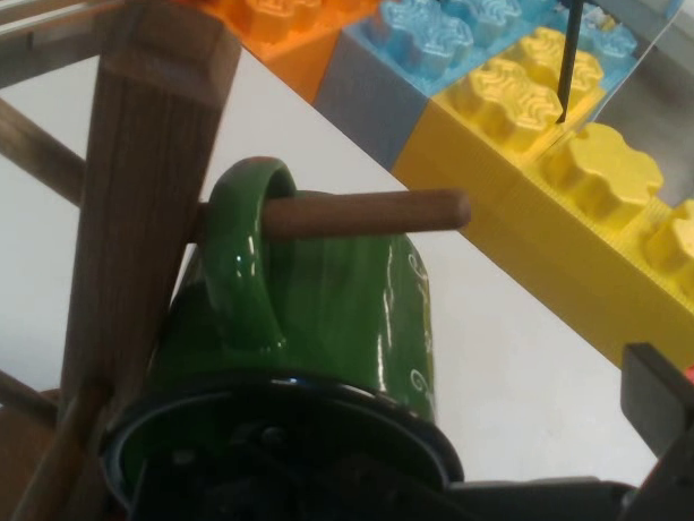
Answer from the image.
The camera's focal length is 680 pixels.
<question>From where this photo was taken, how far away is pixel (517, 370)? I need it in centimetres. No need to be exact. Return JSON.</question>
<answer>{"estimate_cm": 52}</answer>
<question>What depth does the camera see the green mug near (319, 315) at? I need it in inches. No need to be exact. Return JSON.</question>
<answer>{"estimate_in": 7}</answer>
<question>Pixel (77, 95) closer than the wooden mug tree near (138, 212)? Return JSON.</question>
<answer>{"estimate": false}</answer>
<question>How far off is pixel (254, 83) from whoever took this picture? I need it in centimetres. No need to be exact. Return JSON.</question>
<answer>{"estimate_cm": 60}</answer>
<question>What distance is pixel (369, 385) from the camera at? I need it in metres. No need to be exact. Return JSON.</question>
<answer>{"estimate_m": 0.16}</answer>
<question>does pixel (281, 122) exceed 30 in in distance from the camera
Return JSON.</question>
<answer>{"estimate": false}</answer>
